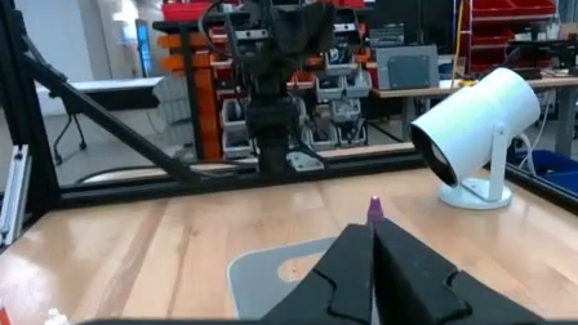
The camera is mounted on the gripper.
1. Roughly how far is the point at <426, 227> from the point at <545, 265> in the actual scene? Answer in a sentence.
In the real scene, the point at <426, 227> and the point at <545, 265> are separated by 0.14 m, point to point.
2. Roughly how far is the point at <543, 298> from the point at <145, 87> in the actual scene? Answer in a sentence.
In the real scene, the point at <543, 298> and the point at <145, 87> are separated by 3.48 m, point to point.
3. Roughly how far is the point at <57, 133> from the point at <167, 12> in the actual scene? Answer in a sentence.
In the real scene, the point at <57, 133> and the point at <167, 12> are separated by 2.20 m, point to point.
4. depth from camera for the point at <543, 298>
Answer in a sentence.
The distance between the lens and the point at <543, 298> is 0.36 m.
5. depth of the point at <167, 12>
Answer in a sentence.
From where the picture was taken, the point at <167, 12> is about 2.45 m away.
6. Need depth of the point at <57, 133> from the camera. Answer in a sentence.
The distance between the lens and the point at <57, 133> is 4.03 m.
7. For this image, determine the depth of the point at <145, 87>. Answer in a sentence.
In this image, the depth of the point at <145, 87> is roughly 3.47 m.
